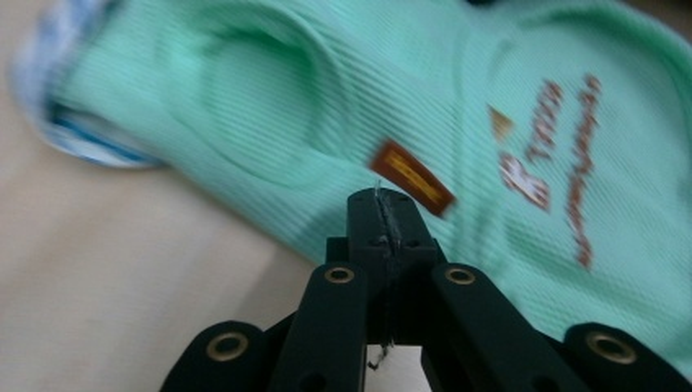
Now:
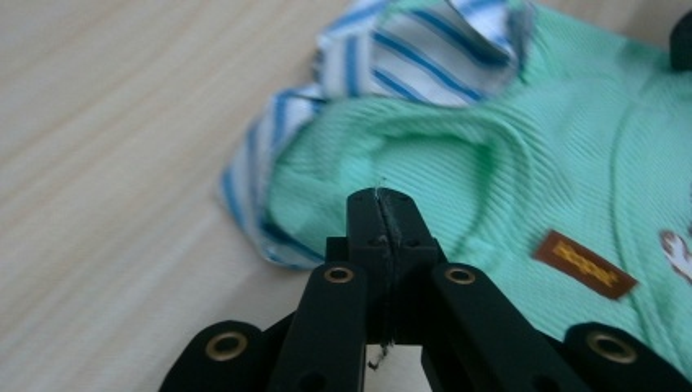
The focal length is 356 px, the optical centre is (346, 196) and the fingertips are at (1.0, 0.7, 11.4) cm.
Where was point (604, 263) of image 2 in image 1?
[430, 177]
